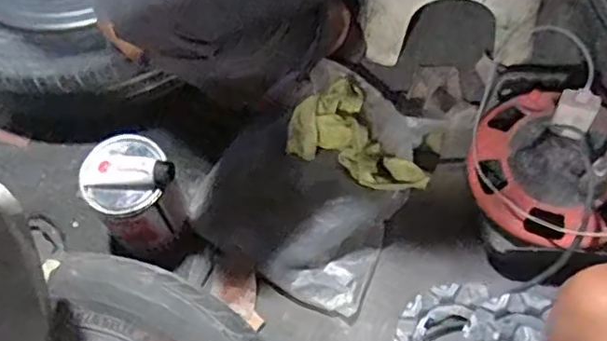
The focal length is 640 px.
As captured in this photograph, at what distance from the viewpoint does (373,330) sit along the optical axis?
0.77 meters

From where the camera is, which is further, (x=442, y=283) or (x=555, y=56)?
(x=555, y=56)

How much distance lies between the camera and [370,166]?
2.458 feet

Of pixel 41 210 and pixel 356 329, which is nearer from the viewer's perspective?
pixel 356 329

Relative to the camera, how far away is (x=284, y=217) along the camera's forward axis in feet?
2.59

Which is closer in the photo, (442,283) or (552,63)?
(442,283)

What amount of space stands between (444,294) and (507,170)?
163mm

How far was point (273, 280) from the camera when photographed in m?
0.79

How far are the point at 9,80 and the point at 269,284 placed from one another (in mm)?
415

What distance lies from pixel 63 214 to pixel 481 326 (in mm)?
550

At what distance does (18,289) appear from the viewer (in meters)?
0.62

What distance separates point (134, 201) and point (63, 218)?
189 mm

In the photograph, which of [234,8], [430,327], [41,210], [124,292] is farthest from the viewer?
[41,210]

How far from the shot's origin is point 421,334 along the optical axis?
74.8cm

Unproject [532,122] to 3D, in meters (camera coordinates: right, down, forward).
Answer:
(0.274, -0.057, 0.768)

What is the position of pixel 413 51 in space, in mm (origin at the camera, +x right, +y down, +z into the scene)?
(156, -168, 910)

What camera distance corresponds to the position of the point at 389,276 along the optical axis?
0.78 metres

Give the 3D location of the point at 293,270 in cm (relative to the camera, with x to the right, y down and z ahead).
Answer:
(-1.3, 12.3, 78.6)

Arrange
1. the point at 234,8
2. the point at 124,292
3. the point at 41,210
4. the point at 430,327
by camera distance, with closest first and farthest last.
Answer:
the point at 234,8
the point at 124,292
the point at 430,327
the point at 41,210

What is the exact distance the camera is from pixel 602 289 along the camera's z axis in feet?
1.71

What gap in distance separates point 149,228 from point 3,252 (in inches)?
10.03

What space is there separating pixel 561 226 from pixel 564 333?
0.20m

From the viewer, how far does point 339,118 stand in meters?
0.81
